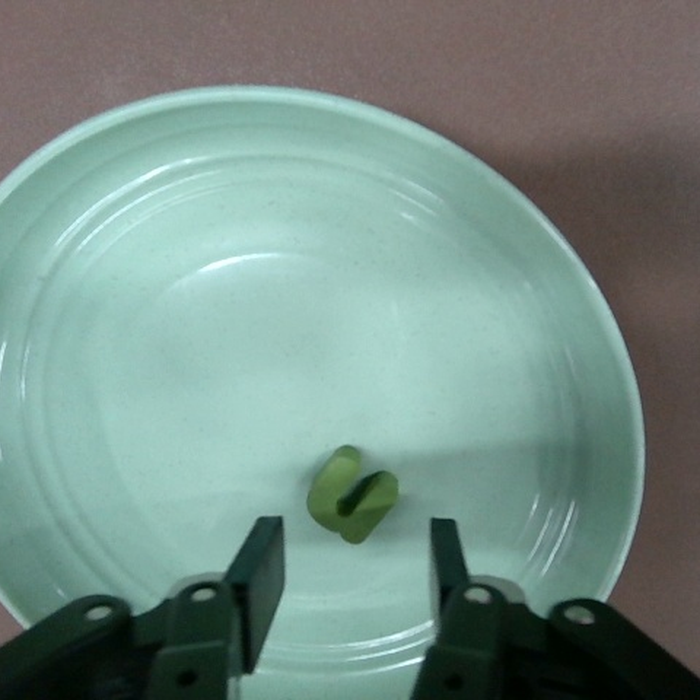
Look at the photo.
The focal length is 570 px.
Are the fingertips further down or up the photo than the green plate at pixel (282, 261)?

down

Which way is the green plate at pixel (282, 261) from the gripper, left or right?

left

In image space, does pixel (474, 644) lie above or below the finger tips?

below

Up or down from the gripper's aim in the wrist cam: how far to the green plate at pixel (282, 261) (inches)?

up: 3.5

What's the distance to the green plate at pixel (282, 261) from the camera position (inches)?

6.3

